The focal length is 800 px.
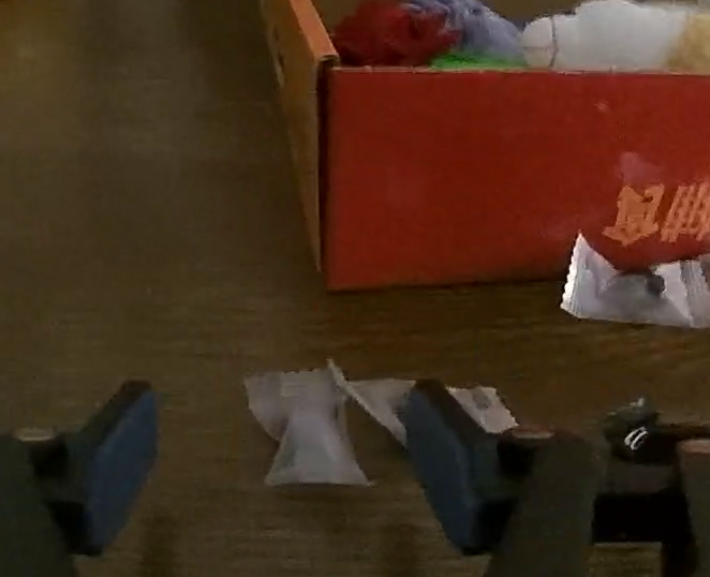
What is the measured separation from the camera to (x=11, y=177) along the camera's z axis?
284 mm

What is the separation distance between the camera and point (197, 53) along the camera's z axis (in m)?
0.390

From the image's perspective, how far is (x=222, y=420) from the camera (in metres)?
0.197

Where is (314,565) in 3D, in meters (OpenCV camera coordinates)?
(-0.008, 0.060, 0.166)

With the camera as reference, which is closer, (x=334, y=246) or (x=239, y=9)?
(x=334, y=246)

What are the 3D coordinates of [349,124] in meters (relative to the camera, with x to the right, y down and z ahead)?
(-0.001, -0.041, 0.200)

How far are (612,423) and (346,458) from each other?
0.068 metres

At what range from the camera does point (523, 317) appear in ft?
0.771

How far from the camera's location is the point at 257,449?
0.191m

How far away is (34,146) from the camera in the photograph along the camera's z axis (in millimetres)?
304

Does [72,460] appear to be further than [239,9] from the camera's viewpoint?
No

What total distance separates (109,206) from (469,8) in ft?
0.672

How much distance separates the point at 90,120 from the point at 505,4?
0.236 metres

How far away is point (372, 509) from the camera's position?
17.9 centimetres

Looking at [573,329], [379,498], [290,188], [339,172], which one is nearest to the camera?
[379,498]

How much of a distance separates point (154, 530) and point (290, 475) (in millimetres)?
34

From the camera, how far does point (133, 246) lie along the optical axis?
25.4 cm

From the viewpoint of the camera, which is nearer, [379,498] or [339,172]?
[379,498]

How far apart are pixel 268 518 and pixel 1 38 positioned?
1.129 ft

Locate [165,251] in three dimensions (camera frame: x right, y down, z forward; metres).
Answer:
(-0.061, -0.012, 0.253)

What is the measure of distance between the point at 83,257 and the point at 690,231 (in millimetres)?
196

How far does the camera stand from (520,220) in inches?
9.01

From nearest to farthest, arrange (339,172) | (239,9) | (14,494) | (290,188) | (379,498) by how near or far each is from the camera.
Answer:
1. (14,494)
2. (379,498)
3. (339,172)
4. (290,188)
5. (239,9)
